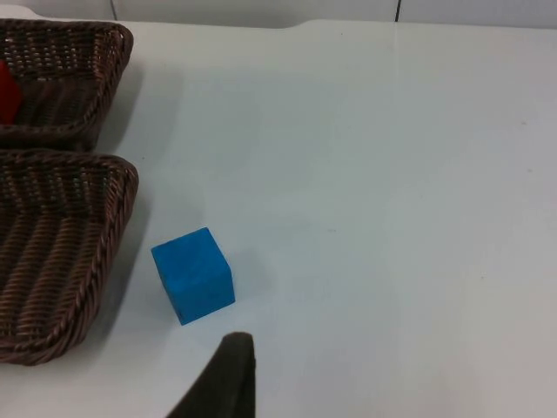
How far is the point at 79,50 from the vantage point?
61.1 centimetres

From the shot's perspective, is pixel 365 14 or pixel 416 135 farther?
pixel 365 14

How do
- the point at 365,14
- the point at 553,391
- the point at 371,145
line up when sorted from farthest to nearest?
the point at 365,14 > the point at 371,145 > the point at 553,391

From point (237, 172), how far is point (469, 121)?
266 millimetres

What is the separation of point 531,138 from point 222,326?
38.8 cm

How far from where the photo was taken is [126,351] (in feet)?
1.38

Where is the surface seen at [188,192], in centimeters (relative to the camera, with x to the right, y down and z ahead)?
(-8.9, -3.2, 53.0)

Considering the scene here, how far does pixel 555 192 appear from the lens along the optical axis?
52.3cm

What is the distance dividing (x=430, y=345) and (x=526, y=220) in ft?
0.56

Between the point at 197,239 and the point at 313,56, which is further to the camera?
the point at 313,56

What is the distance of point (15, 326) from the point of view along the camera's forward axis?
424 millimetres

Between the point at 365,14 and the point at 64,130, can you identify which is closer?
the point at 64,130

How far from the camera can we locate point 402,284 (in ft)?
1.50

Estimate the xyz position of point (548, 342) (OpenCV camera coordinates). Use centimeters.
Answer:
(21.3, 9.3, 42.1)

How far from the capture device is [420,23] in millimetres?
723

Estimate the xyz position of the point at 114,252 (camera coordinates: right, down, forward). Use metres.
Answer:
(-0.126, 0.022, 0.412)

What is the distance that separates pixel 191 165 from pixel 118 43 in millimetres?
160

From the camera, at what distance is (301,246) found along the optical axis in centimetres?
48.5

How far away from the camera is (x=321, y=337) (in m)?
0.43

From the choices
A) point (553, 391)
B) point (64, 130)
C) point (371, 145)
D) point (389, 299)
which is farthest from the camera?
point (371, 145)

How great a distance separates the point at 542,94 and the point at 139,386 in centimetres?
54.1

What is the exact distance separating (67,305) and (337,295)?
0.728 feet

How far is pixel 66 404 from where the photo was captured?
15.55 inches
